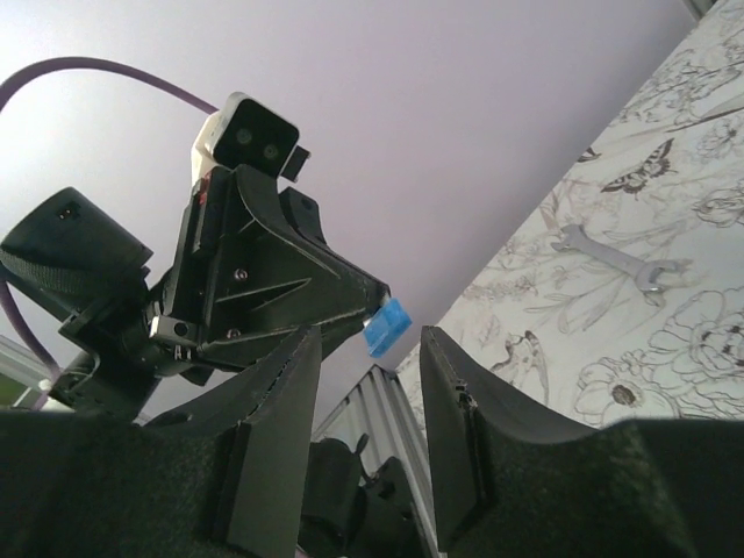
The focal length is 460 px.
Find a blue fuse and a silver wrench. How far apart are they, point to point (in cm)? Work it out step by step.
Blue fuse: at (388, 324), depth ≈ 15.3 cm
Silver wrench: at (644, 272), depth ≈ 43.0 cm
Gap in the image plane ≈ 25.2 cm
Depth gap = 43.0 - 15.3 = 27.7 cm
Straight-line distance = sqrt(gap in the image plane^2 + depth gap^2) = sqrt(25.2^2 + 27.7^2) = 37.4 cm
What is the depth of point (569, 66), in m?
0.630
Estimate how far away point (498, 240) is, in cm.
69.8
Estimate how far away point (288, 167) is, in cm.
28.4
